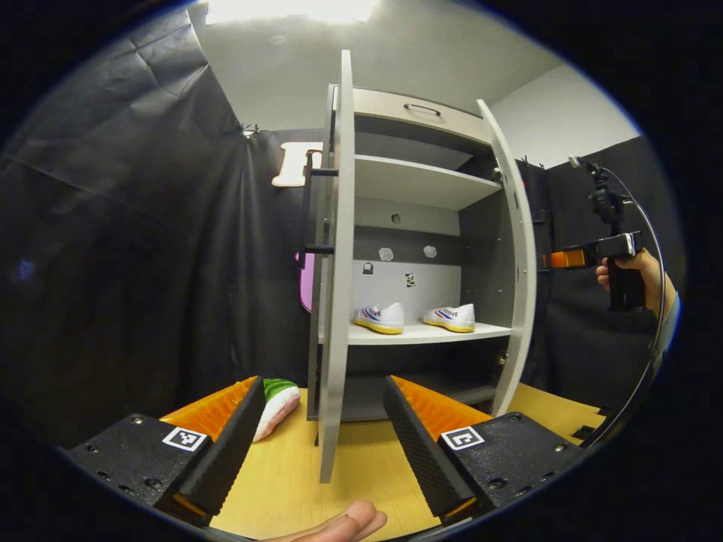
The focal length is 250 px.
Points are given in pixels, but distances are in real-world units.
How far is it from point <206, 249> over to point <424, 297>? 31.4 in
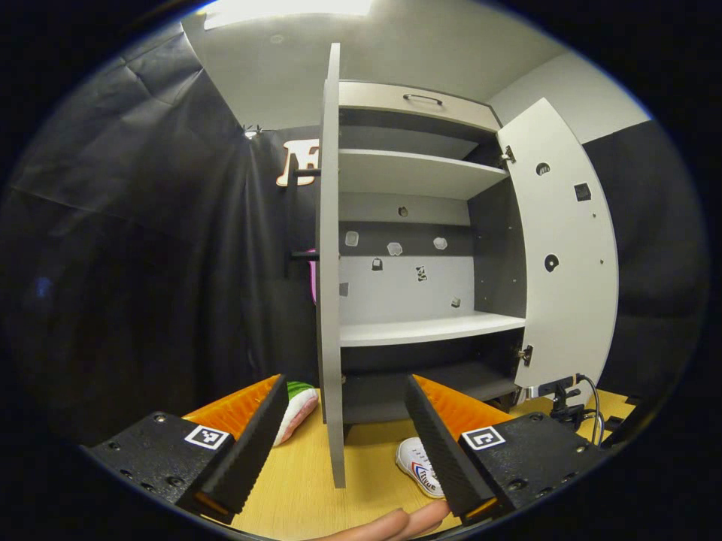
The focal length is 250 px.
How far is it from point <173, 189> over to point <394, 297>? 30.2 in
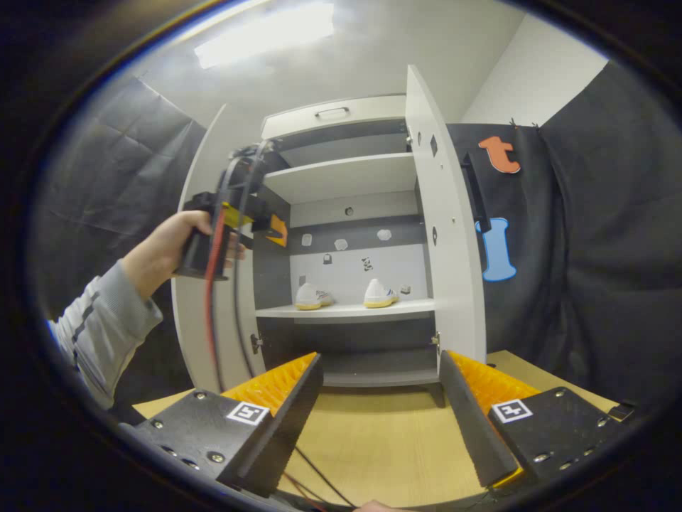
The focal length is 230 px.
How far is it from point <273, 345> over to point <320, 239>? 18.6 in
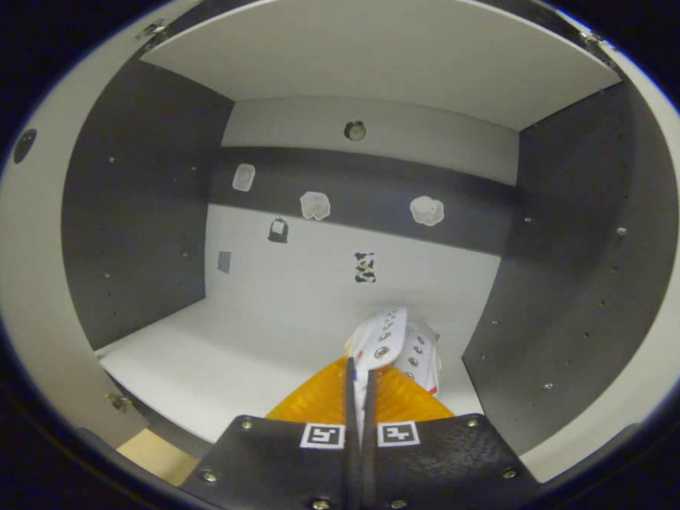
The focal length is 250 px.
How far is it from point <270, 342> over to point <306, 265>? 6.2 in
